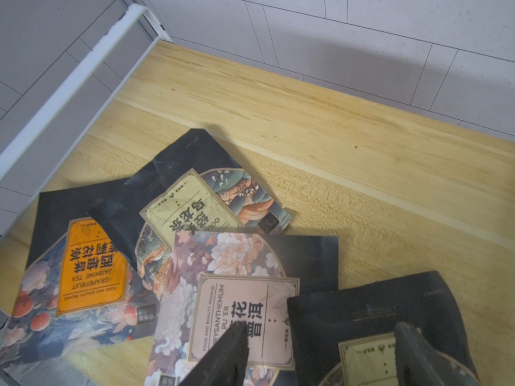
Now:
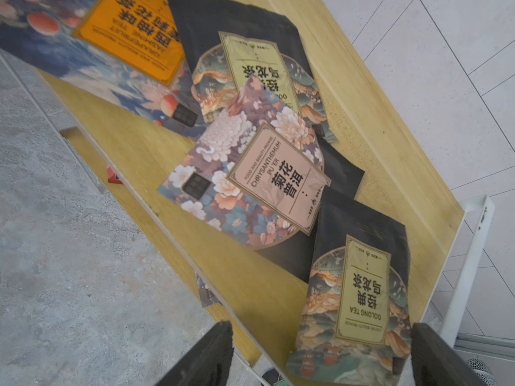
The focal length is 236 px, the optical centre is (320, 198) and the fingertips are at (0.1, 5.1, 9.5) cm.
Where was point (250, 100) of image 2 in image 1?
[184, 260]
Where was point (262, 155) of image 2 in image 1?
[210, 314]
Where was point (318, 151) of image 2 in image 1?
[271, 256]
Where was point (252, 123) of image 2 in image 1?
[191, 284]
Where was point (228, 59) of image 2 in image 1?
[156, 231]
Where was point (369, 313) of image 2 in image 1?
out of view
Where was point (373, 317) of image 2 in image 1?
out of view
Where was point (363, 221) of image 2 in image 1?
[358, 306]
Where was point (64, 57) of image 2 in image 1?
[58, 336]
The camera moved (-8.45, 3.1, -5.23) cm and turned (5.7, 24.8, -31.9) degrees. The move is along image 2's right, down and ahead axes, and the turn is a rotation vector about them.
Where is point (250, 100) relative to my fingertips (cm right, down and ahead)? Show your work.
Same point in image 1: (184, 260)
Lens distortion: small
Corrected for the turn = (184, 260) rotated by (-5.7, -24.8, 31.9) degrees = (-47, 158)
Shift in x = -47 - 250 = -297 px
Pixels from centre = -47 - 320 = -367 px
Depth = (focal length * move right - pixels from centre * move ahead) / shift = (236 * (-8.45) - (-367) * (-5.23)) / (-297) = (-1994.2 - 1919.41) / (-297) = -3913.61 / (-297) = 13.2 cm
Right of the camera ~ -3.9 cm
Down from the camera ~ -5.1 cm
Offset = (right, down, depth) - fingertips = (-3.9, -5.1, 13.2) - (0.1, 5.1, 9.5) = (-4.0, -10.2, 3.7) cm
Between the fingers? no
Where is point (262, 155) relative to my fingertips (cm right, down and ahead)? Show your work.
Same point in image 1: (210, 314)
Lens distortion: small
Corrected for the turn = (210, 314) rotated by (-5.7, -24.8, 31.9) degrees = (-61, 252)
Shift in x = -61 - 262 = -323 px
Pixels from centre = -61 - 320 = -381 px
Depth = (focal length * move right - pixels from centre * move ahead) / shift = (236 * (-8.45) - (-381) * (-5.23)) / (-323) = (-1994.2 - 1992.63) / (-323) = -3986.83 / (-323) = 12.3 cm
Right of the camera = (x - centre x) * depth / focal length = (262 - 320) * 12.3 / 236 = -3.0 cm
Down from the camera = (y - centre y) * depth / focal length = (155 - 198) * 12.3 / 236 = -2.2 cm
Offset = (right, down, depth) - fingertips = (-3.0, -2.2, 12.3) - (0.1, 5.1, 9.5) = (-3.1, -7.3, 2.8) cm
Between the fingers? no
